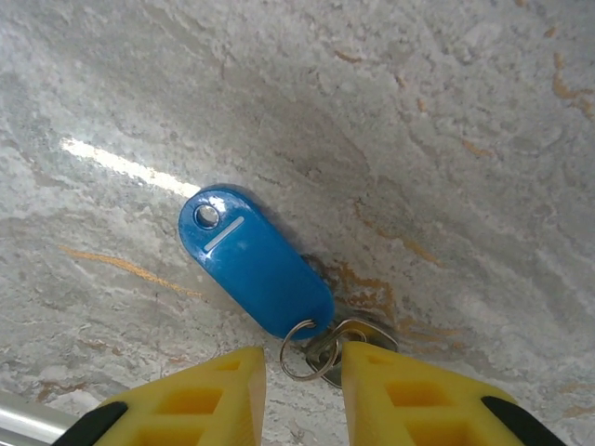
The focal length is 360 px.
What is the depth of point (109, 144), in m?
0.088
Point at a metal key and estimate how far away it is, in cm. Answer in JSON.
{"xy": [364, 333], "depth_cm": 10.1}
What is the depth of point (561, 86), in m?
0.077
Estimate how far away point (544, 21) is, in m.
0.073
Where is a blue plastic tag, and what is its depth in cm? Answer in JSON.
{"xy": [257, 263], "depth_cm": 9.3}
